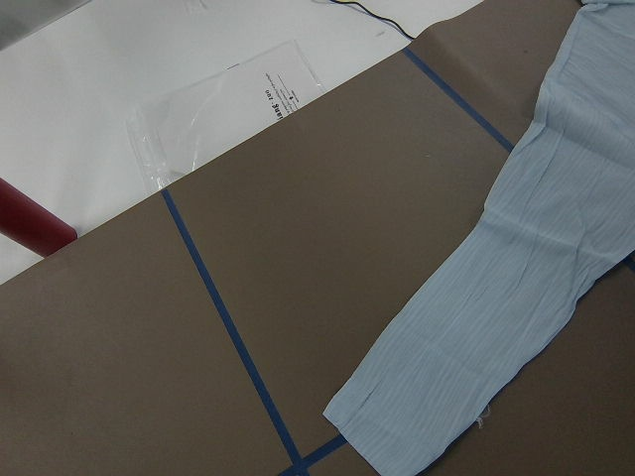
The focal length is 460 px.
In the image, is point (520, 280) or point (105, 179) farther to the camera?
point (105, 179)

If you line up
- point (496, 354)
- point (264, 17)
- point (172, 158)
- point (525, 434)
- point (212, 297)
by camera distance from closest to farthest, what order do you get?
point (525, 434) < point (496, 354) < point (212, 297) < point (172, 158) < point (264, 17)

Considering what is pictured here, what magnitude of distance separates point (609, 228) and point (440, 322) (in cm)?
21.3

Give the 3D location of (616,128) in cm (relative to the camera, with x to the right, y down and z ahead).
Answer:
(35.8, -13.5, 55.0)

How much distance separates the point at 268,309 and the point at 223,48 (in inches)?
23.49

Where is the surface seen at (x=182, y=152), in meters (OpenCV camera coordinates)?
(-0.235, -0.154, 0.800)

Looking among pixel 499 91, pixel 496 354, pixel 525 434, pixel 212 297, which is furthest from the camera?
pixel 499 91

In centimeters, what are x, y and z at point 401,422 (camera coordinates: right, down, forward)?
(8.2, 18.0, 45.6)

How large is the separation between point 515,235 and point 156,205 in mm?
459

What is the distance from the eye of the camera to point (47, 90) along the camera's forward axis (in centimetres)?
94.3

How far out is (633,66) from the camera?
58.5cm

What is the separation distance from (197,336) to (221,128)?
1.346 ft

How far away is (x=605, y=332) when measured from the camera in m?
0.46

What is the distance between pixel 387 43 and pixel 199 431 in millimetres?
699

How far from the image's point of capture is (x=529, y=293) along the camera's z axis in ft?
1.60

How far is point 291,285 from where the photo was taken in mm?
544

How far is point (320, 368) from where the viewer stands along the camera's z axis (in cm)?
49.6

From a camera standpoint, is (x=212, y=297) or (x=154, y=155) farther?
(x=154, y=155)

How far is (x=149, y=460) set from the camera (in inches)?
19.15

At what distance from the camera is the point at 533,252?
0.51m

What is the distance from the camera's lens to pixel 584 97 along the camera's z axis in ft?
1.89

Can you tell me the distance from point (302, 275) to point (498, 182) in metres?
0.26

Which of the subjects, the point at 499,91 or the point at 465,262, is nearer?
the point at 465,262
